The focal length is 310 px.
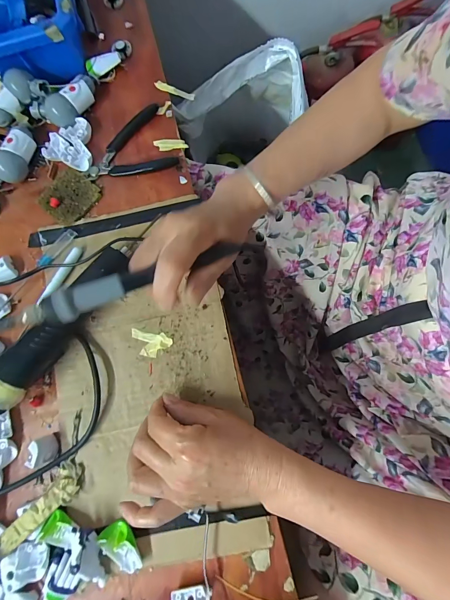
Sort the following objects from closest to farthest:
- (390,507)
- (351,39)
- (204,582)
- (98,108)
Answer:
1. (390,507)
2. (204,582)
3. (98,108)
4. (351,39)

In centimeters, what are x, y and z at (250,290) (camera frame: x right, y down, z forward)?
(4.6, -1.6, 54.1)

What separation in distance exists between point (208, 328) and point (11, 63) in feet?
1.264

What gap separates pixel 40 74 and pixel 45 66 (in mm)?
14

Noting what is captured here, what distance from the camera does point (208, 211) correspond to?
0.257 m

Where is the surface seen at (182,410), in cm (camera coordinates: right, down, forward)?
(-3.9, 10.1, 28.1)

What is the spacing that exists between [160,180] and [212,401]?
0.263m

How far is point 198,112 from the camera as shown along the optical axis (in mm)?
488

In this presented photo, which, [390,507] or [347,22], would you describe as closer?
[390,507]

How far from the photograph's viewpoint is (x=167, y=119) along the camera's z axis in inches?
15.15

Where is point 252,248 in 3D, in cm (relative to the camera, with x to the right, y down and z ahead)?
(4.2, -7.7, 45.7)

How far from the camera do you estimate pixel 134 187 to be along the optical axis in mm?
371

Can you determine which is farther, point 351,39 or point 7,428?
point 351,39

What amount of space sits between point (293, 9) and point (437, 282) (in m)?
0.839

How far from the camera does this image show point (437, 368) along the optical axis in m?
0.322

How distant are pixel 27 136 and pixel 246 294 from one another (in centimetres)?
37.8

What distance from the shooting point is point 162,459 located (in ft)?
0.803

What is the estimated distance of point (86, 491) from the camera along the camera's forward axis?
305mm

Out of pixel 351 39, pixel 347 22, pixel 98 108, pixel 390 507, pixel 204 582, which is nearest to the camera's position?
pixel 390 507

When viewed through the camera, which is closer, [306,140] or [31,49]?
[306,140]

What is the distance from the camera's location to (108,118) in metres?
0.392

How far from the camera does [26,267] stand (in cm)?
36.4

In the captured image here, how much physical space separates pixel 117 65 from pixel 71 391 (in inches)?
16.13
